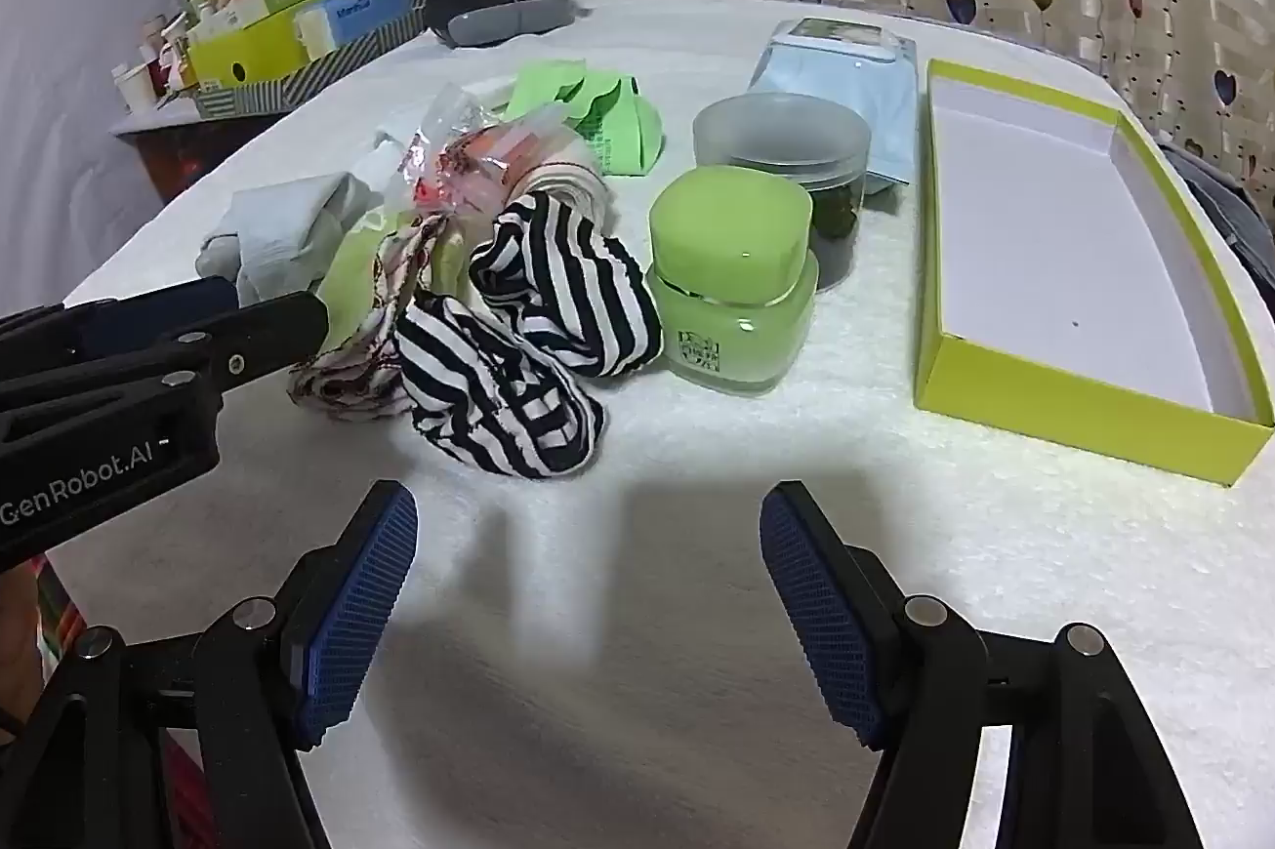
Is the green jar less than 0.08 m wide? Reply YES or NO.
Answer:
YES.
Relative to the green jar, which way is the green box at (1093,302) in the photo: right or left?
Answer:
right
